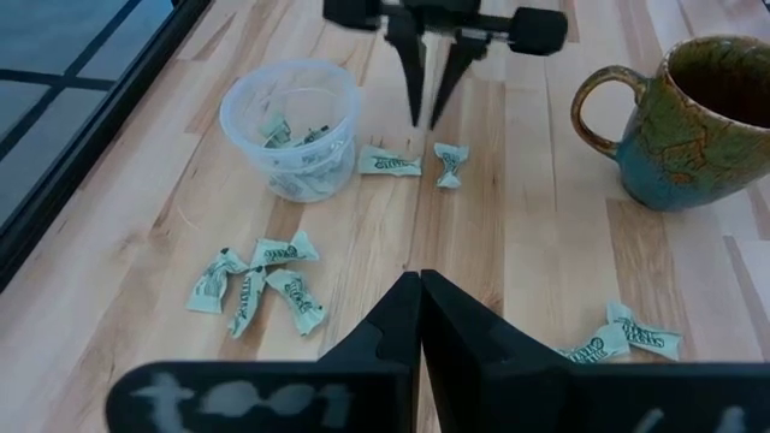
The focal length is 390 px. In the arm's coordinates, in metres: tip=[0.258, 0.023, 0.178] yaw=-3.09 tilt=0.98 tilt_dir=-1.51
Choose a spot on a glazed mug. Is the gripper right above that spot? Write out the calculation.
Glazed mug: pixel (691, 152)
Going straight down, the gripper lands at: (409, 411)
Gap right in the picture ≈ 0.194 m
Gap up in the picture ≈ 0.142 m
Picture right, in the arm's axes = (cos(yaw), sin(yaw)) = (cos(-3.09), sin(-3.09)) = (-0.999, -0.052)
Picture up, in the arm's axes = (-sin(yaw), cos(yaw)) = (0.052, -0.999)
Move = gap right * picture right + gap up * picture up = 0.194 * (-0.999, -0.052) + 0.142 * (0.052, -0.999) = (-0.186, -0.152) m
Goal = tip + move = (0.258, 0.023) + (-0.186, -0.152) = (0.072, -0.129) m
Distance to move = sqrt((-0.186)^2 + (-0.152)^2) = 0.240 m
Lined up (within 0.02 m)? 0.240 >= 0.02, so no
